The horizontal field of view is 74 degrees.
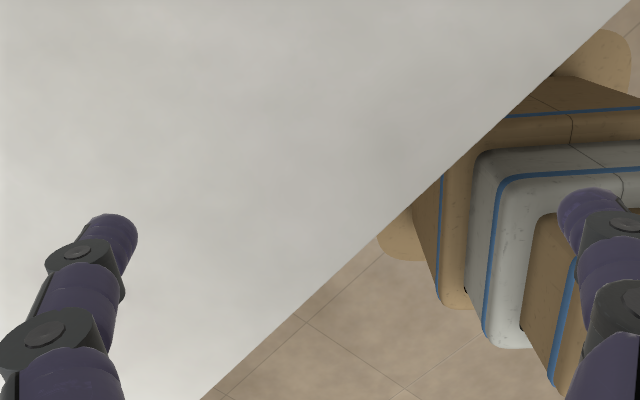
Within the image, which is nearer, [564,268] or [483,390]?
[564,268]

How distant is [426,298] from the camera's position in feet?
4.341

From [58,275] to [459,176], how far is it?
585mm

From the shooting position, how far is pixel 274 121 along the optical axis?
0.847 ft

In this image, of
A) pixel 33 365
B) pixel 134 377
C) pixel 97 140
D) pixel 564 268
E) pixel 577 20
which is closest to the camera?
pixel 33 365

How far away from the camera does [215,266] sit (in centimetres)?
30.6

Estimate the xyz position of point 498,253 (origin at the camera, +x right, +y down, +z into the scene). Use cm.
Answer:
(22.6, 6.8, 54.1)

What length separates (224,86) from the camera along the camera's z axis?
0.819ft

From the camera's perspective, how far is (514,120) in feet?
1.957

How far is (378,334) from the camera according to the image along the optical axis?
54.77 inches

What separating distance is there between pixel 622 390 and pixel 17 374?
0.328ft

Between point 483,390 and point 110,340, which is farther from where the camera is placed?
point 483,390

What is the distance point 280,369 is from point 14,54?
139.5 cm

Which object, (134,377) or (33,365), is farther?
(134,377)

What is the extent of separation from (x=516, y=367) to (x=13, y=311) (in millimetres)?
1510

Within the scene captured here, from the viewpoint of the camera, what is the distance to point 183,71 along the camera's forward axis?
0.246 metres

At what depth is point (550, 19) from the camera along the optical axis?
23.0cm

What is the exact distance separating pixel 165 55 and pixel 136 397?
0.949 feet

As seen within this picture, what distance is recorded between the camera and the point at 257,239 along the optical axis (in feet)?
0.968

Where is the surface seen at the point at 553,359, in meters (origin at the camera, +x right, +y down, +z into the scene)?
(0.264, 0.180, 0.484)

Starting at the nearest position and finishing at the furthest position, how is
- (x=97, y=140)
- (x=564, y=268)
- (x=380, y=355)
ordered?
(x=97, y=140) → (x=564, y=268) → (x=380, y=355)

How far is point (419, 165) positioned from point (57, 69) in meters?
0.222

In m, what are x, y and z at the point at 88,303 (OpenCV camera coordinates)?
(-0.052, 0.023, 0.097)
